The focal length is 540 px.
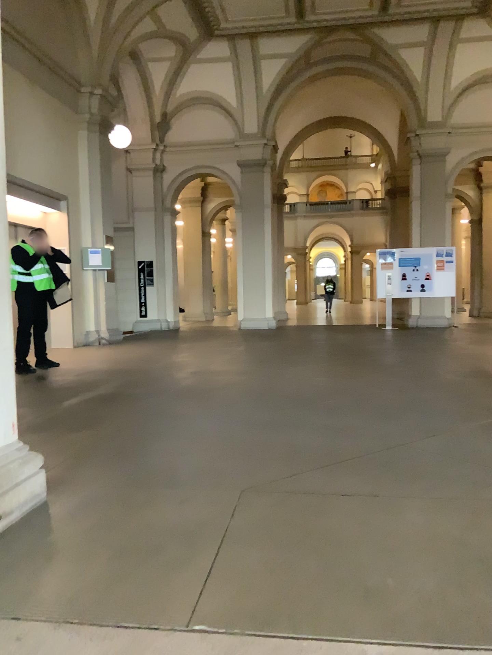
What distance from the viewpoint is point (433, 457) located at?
9.25ft

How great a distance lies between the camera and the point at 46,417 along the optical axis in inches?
149

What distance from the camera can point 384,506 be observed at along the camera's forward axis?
2.20 metres

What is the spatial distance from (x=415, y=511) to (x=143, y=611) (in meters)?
1.15

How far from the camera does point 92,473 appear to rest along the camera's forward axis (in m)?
2.63

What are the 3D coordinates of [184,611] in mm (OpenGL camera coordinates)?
(-166, -802, -1498)

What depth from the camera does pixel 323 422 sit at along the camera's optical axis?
12.0ft

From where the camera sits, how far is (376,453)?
9.63ft

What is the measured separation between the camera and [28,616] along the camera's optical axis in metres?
1.49

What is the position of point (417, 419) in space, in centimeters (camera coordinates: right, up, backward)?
(116, -67, -366)

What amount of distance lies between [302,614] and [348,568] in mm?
297

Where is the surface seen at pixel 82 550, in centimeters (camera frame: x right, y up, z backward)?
(-56, -79, -186)

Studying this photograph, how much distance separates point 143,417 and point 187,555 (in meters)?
2.08

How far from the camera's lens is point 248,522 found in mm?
2068

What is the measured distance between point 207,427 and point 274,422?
46 centimetres

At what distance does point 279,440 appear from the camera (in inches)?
127

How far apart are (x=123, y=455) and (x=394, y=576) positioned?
1.69m
